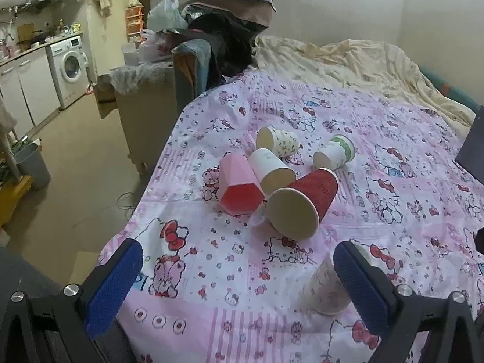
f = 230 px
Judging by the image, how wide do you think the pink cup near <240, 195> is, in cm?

6.2 centimeters, roughly.

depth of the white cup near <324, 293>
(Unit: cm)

It's about 21.6 centimeters away.

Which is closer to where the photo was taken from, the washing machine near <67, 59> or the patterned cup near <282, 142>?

The patterned cup, it seems.

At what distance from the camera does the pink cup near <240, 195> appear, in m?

About 0.334 meters.

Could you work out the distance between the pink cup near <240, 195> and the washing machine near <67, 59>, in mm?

Best guess: 2895 millimeters.

